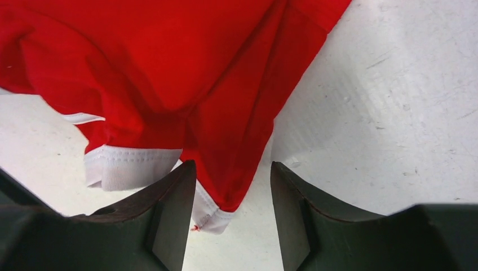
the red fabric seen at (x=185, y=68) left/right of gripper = Left
